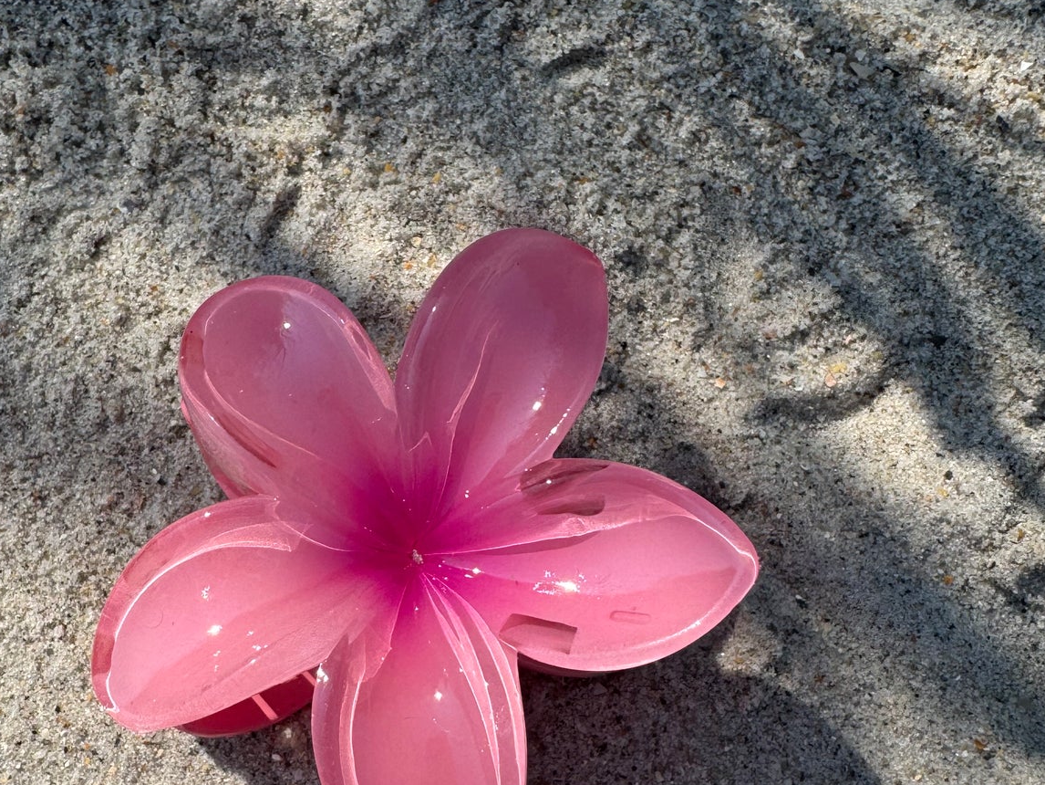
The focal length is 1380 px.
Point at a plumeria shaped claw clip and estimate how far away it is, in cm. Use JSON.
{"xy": [409, 549], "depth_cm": 16.9}
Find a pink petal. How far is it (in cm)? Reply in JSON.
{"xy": [426, 747], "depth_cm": 15.6}
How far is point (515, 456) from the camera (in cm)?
16.9
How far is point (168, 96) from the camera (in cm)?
20.2
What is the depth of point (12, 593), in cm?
19.4
